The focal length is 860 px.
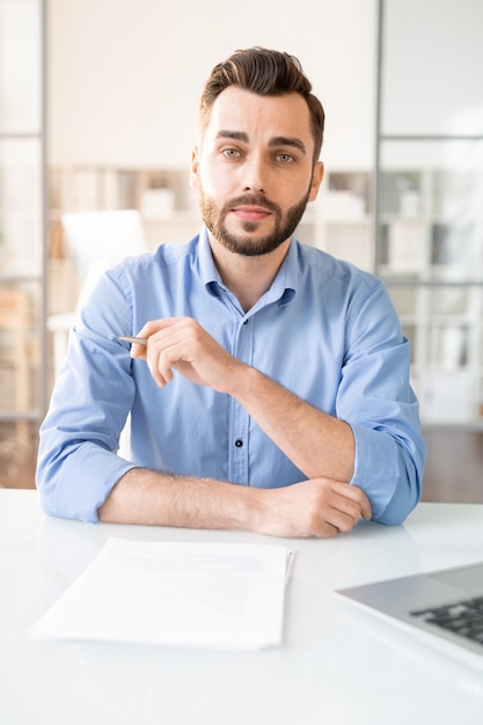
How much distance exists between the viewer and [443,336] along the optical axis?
232 inches

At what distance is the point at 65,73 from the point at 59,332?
2.82 metres

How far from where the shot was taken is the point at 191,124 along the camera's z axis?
679 centimetres

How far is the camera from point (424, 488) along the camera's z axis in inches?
169

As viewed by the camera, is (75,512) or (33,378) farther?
(33,378)

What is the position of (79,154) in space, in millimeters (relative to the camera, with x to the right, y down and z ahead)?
(-1305, -1674, 6922)

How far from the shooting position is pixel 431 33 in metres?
5.46

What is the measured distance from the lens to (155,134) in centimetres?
682

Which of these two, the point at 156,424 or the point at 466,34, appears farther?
the point at 466,34

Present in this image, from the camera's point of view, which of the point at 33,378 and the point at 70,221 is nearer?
the point at 70,221

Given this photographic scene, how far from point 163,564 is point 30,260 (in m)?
5.31

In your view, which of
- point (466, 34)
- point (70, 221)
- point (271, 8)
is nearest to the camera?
point (70, 221)

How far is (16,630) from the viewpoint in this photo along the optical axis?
80cm

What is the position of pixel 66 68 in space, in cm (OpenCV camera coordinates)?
(-137, -230, 673)

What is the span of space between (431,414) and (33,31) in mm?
3666

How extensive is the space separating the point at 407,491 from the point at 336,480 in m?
0.12

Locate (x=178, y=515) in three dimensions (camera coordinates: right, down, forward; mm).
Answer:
(-87, 213, 1191)

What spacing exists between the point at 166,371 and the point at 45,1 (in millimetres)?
4947

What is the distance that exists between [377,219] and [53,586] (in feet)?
16.5

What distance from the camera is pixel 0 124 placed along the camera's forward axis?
585 centimetres

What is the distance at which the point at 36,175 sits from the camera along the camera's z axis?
585 centimetres

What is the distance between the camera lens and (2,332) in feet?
20.7

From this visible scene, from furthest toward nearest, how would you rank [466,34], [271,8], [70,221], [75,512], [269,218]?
[271,8] → [466,34] → [70,221] → [269,218] → [75,512]
